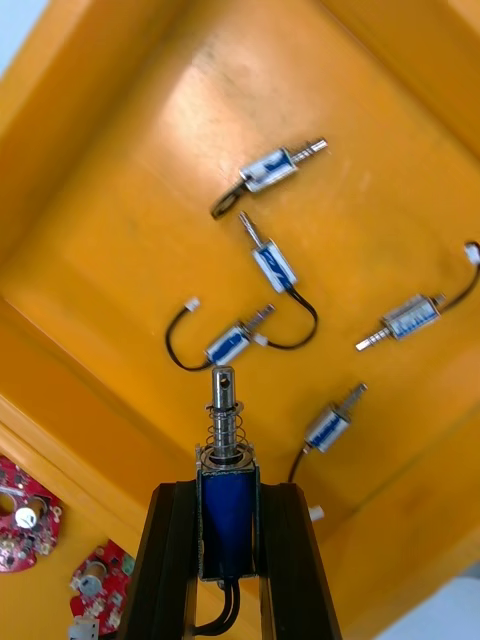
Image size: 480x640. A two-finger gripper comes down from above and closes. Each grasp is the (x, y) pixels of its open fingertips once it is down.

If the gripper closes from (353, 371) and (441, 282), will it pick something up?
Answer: Yes

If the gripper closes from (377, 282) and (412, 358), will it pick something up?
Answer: Yes

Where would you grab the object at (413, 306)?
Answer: [[377, 301], [404, 346]]

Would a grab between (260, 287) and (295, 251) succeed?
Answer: Yes

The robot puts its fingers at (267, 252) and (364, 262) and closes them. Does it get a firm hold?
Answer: No

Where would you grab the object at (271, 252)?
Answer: [[250, 281], [299, 249]]

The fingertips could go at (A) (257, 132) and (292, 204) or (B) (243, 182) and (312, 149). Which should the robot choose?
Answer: A

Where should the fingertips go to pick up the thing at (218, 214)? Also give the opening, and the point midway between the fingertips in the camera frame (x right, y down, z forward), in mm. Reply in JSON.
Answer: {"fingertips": [[232, 157], [263, 210]], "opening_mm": 36, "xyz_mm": [11, -77, 240]}

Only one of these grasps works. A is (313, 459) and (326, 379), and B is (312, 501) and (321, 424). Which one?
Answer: A

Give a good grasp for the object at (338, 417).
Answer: [[315, 394], [357, 427]]

